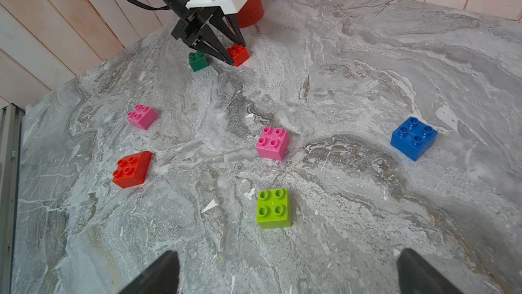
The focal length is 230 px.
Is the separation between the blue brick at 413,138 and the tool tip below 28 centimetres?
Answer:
Yes
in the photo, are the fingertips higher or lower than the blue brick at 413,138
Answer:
Lower
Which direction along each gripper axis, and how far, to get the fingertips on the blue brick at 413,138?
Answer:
Right: 12.8 centimetres; down: 2.4 centimetres; forward: 15.2 centimetres
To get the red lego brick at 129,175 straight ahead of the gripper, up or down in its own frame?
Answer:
Down
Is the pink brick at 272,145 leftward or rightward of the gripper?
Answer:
left
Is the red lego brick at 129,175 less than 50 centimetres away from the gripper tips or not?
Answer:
Yes
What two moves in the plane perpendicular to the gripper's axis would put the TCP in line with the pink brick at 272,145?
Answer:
Left: 2.4 centimetres; down: 4.9 centimetres
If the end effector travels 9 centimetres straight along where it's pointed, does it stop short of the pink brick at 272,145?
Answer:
Yes
